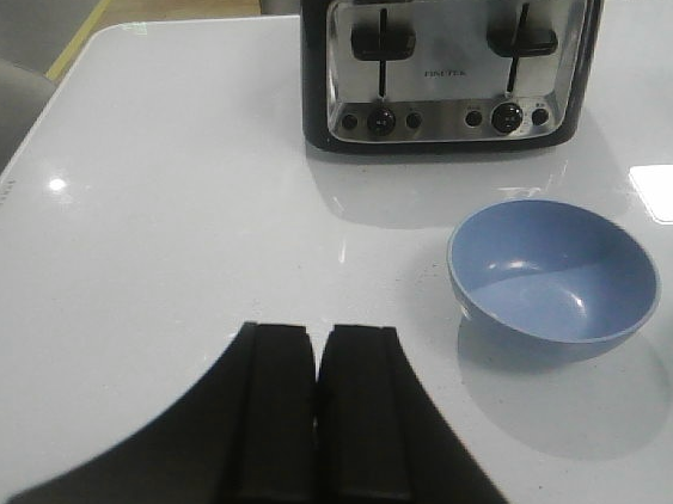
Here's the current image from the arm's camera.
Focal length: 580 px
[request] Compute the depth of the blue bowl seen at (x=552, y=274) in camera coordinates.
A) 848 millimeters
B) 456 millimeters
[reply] B) 456 millimeters
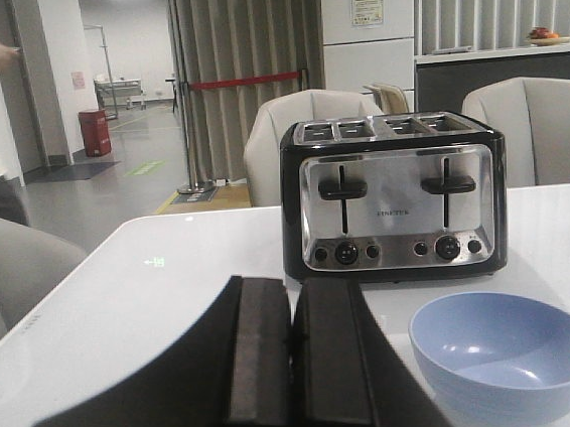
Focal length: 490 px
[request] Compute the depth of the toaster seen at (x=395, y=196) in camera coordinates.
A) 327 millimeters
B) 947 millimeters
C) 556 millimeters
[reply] C) 556 millimeters
